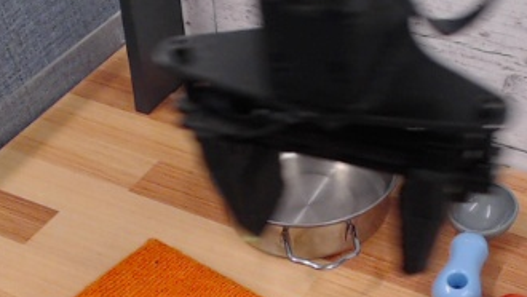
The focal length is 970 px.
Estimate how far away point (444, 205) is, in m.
0.279
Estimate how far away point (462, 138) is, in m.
0.273
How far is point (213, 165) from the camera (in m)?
0.302
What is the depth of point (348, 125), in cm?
28.9
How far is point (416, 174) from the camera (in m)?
0.273
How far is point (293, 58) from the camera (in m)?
0.259
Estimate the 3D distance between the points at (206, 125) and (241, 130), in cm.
1.1
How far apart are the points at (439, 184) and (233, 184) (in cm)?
7.0
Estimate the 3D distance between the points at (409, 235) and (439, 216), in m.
0.016
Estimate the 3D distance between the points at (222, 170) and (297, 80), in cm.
4.9
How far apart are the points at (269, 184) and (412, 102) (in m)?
0.075
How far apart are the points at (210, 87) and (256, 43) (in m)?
0.019
